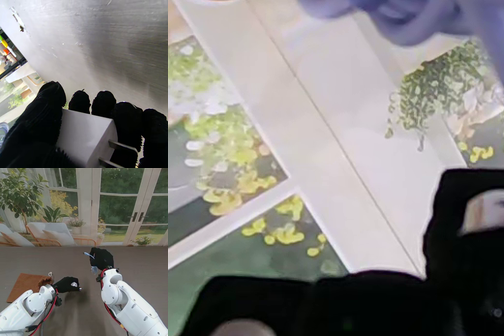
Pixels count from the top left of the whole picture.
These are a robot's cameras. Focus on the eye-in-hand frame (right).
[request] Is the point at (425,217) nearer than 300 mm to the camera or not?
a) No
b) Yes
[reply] a)
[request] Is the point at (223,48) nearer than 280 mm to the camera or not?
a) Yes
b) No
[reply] b)
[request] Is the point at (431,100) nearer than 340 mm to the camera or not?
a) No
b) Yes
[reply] a)
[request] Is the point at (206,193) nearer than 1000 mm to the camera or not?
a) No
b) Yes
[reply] b)
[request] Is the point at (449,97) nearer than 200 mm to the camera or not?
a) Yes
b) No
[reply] b)
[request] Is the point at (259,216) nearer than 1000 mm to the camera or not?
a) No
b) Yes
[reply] b)
